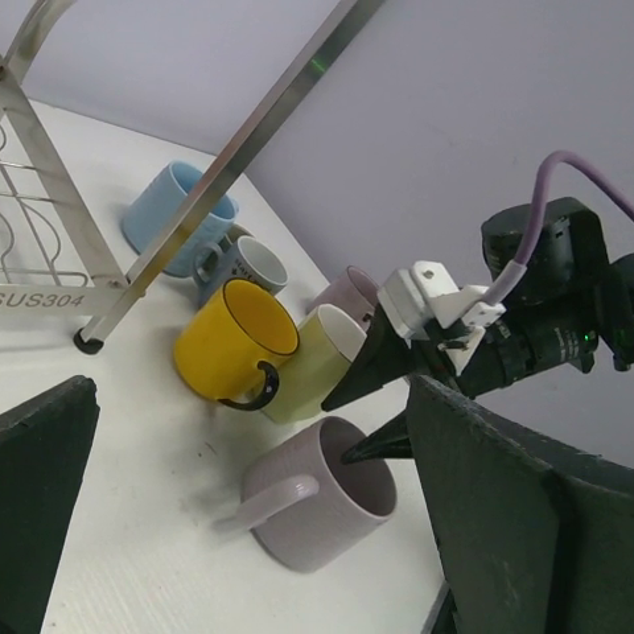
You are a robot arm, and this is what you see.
- the pale green mug at pixel 333,337 L/R: Right.
- the lilac ceramic mug at pixel 309,507 L-R distance from jaws: Right: 4 cm.
- sideways alignment to the yellow mug at pixel 242,336: Left: 1 cm.
- camera depth of the pale green mug at pixel 333,337: 51 cm.
